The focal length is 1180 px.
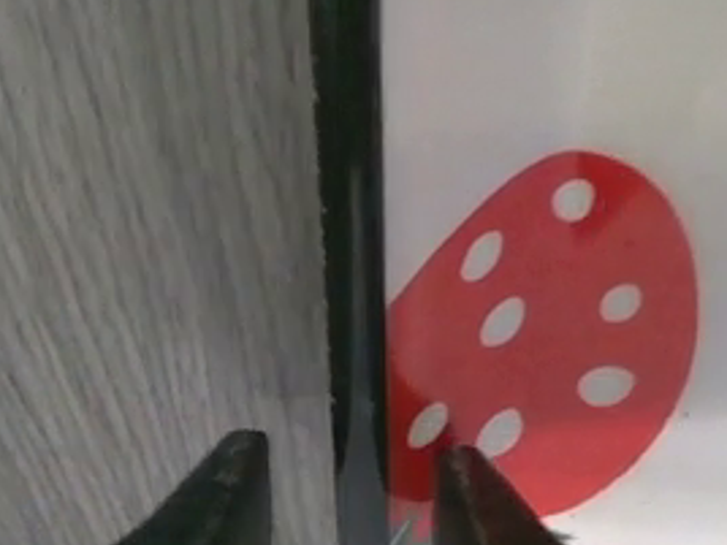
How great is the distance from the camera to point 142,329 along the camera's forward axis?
0.152 metres

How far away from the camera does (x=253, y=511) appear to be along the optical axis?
0.130 metres

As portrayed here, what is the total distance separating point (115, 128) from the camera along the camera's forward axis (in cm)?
12.8

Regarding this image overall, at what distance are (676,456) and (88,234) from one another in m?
0.080

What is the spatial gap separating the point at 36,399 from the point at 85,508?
0.028m

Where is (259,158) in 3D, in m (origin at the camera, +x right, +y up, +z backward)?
(-0.011, 0.012, -0.129)

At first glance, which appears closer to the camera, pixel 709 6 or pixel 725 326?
pixel 709 6

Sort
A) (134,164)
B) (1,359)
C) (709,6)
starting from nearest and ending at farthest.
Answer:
(709,6), (134,164), (1,359)

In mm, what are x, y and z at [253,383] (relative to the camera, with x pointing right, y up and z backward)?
(-15, -15, -157)

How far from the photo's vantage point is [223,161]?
130 millimetres

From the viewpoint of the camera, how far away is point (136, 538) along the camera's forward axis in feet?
0.346

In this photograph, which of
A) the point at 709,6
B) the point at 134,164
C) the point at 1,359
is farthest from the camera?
the point at 1,359

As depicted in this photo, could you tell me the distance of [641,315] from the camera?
0.135 m

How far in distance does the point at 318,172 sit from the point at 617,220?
0.033 m

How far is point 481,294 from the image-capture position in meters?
0.134

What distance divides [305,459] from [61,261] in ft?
0.155

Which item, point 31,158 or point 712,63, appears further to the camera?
point 31,158

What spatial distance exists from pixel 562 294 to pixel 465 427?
0.083ft

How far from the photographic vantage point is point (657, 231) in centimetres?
12.6

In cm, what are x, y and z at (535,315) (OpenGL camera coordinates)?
(2.0, -0.5, -13.6)

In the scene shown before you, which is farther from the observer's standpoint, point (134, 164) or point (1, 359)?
point (1, 359)

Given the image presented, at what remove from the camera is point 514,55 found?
0.113 metres
